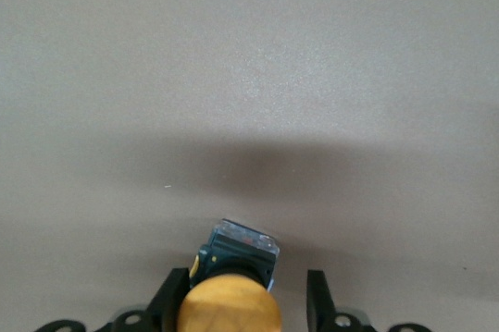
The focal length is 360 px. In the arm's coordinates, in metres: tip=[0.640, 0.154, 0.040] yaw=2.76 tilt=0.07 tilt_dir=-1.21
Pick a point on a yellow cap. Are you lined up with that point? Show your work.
Yellow cap: at (229, 324)
Going straight down, the gripper lands at: (250, 289)
Offset right in the picture ~ -0.004 m
Offset up in the picture ~ 0.006 m (as if seen from straight overhead; perspective puts the point's pixel below the landing spot)
Picture right, in the arm's axes = (cos(yaw), sin(yaw)) = (cos(2.76), sin(2.76)) = (-0.928, 0.372)
Picture up, in the arm's axes = (-sin(yaw), cos(yaw)) = (-0.372, -0.928)
Move = offset right * picture right + offset up * picture up = -0.004 * (-0.928, 0.372) + 0.006 * (-0.372, -0.928) = (0.001, -0.007) m
Target = tip + move = (0.640, 0.154) + (0.001, -0.007) = (0.641, 0.147) m
Length of the move = sqrt(0.001**2 + (-0.007)**2) = 0.007 m
Lined up (within 0.02 m)? 0.007 < 0.02, so yes
